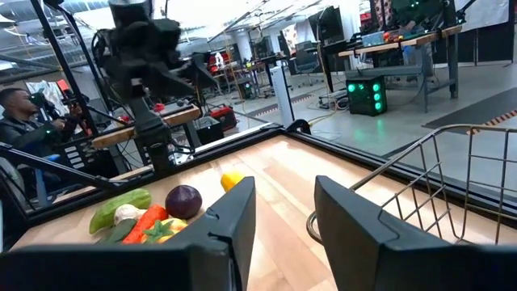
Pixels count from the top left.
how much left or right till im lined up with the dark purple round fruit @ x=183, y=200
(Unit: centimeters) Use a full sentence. The side offset from the fingertips to the dark purple round fruit @ x=183, y=200 works out to 14.5cm left.
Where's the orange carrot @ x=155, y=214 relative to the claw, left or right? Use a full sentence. Measured against the claw, the orange carrot @ x=155, y=214 lies left.
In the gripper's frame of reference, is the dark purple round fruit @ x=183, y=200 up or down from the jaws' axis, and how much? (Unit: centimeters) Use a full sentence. The gripper's vertical error to the dark purple round fruit @ x=183, y=200, expressed in its own frame, is 20.7cm down.
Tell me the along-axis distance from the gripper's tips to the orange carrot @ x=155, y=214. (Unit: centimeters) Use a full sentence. Moving straight along its axis, the tool tip reaches the level of the orange carrot @ x=155, y=214 after 30.6cm.
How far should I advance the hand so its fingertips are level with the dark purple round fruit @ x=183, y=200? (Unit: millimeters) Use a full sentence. In the pointing direction, the distance still to close between the jaws and the dark purple round fruit @ x=183, y=200 is 319mm.
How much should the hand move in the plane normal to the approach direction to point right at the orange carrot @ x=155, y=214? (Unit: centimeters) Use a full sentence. To center the orange carrot @ x=155, y=214 on the tool axis, the gripper moves 19.5cm left and 22.8cm down.
